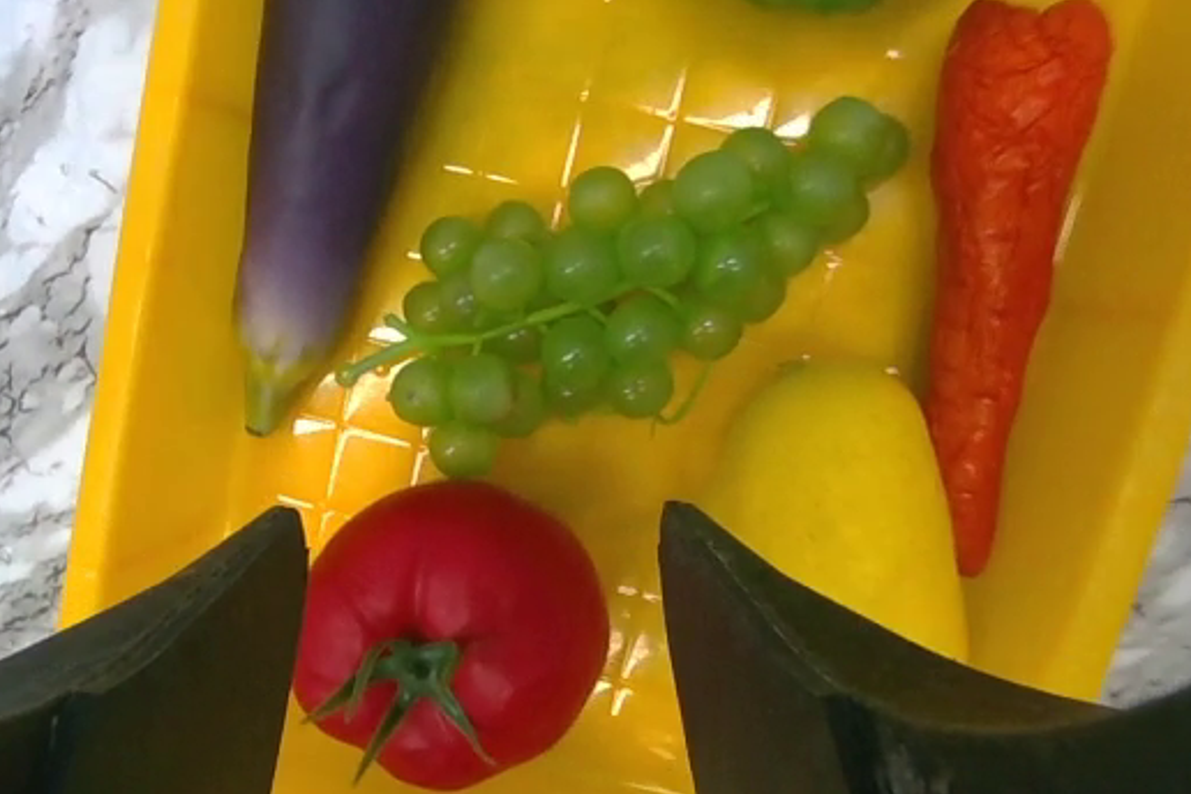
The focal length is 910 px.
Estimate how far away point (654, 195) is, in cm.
22.3
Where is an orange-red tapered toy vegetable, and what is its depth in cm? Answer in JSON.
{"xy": [1025, 68], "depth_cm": 20.5}
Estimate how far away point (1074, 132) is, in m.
0.207
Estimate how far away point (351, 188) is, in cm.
23.7
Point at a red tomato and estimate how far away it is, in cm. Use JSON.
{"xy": [455, 610], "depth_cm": 21.1}
